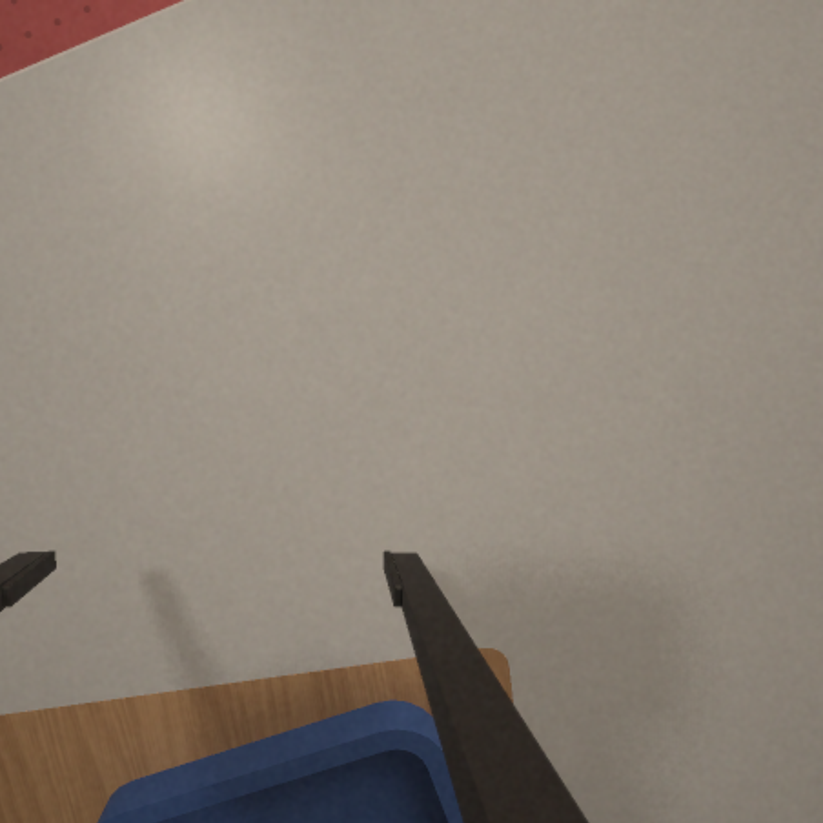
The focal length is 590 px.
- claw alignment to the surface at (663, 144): Right by 0.134 m, up by 0.117 m.
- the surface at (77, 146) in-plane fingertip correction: Left by 0.051 m, up by 0.117 m.
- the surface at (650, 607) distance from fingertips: 0.159 m.
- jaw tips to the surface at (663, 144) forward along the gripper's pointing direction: 0.046 m.
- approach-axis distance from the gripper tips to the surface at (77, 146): 0.052 m.
